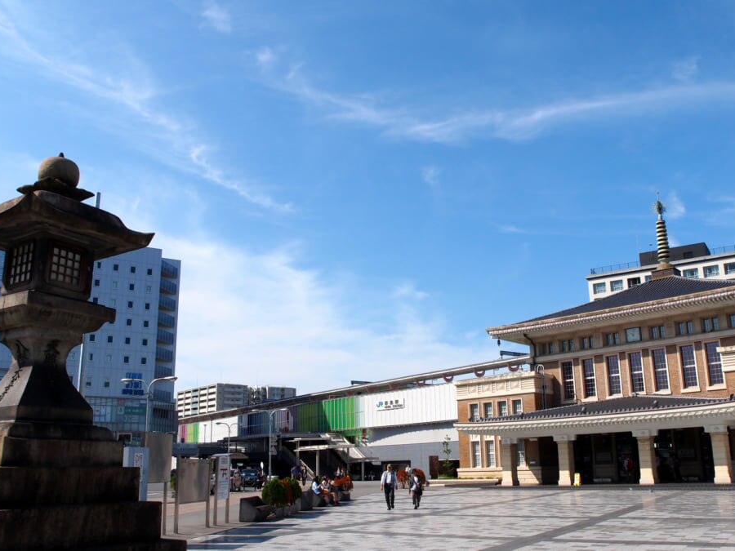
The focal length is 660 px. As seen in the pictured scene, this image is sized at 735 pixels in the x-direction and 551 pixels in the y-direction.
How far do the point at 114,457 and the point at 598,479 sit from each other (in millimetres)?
31837

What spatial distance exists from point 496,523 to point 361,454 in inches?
1861

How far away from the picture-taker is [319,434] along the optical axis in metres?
69.8

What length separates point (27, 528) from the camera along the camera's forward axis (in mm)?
8183

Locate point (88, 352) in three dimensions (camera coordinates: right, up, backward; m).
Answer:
(-32.09, -8.87, -78.20)

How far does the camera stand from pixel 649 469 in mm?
30883

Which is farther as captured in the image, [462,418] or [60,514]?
[462,418]

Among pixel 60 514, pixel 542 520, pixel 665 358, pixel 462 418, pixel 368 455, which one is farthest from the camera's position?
pixel 368 455

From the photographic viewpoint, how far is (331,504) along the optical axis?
92.3 feet

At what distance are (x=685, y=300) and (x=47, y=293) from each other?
31843 mm

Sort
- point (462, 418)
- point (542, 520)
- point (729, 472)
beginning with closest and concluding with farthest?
1. point (542, 520)
2. point (729, 472)
3. point (462, 418)

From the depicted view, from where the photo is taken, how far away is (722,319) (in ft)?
110

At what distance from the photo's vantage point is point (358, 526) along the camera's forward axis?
18878mm

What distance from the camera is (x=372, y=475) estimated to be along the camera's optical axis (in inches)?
2482

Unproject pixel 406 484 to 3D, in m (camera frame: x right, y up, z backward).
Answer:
(2.60, -13.87, -43.89)

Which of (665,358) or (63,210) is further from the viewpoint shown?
(665,358)

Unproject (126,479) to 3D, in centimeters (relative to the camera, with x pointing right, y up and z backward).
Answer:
(-343, -292, -966)

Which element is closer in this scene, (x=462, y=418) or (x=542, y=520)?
(x=542, y=520)

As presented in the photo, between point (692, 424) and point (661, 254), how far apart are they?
57.3 ft

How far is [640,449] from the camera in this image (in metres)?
31.1

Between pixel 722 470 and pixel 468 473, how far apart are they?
16217mm

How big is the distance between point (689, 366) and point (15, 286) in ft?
109

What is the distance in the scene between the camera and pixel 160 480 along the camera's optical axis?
17.5 metres
